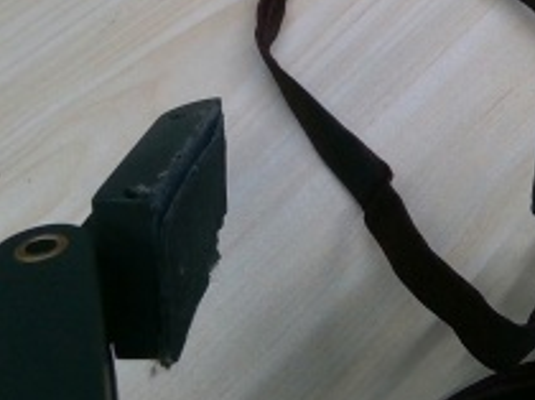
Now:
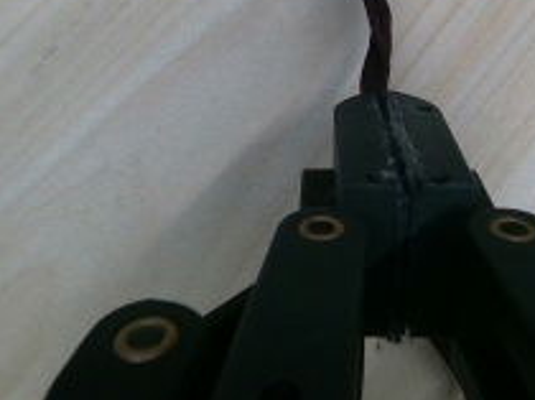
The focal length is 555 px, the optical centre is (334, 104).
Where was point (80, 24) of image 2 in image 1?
[133, 8]
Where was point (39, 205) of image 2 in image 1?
[85, 106]
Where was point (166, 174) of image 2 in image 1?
[171, 92]
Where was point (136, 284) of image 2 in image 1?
hidden
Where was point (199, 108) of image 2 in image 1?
[199, 56]
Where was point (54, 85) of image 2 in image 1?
[110, 40]
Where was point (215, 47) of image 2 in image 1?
[214, 23]
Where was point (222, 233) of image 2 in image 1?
hidden
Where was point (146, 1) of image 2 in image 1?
out of view
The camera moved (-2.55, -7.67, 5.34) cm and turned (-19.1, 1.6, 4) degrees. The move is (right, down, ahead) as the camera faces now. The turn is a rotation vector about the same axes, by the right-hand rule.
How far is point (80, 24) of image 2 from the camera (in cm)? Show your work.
In image 1: (133, 8)
Lens distortion: small
Corrected for the turn = (133, 8) rotated by (19.1, -1.6, -4) degrees = (75, -187)
Parallax in y = -187 - 24 = -211 px
Pixels from centre = -187 - 104 = -291 px
Depth = (focal length × move down - pixels from centre × move ahead) / parallax = (555 × (-7.67) - (-291) × 5.34) / (-211) = (-4256.85 - (-1553.94)) / (-211) = -2702.91 / (-211) = 12.8 cm
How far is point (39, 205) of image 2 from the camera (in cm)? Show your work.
In image 1: (85, 106)
Lens distortion: small
Corrected for the turn = (85, 106) rotated by (19.1, -1.6, -4) degrees = (47, -67)
Parallax in y = -67 - 205 = -272 px
Pixels from centre = -67 - 104 = -171 px
Depth = (focal length × move down - pixels from centre × move ahead) / parallax = (555 × (-7.67) - (-171) × 5.34) / (-272) = (-4256.85 - (-913.14)) / (-272) = -3343.71 / (-272) = 12.3 cm
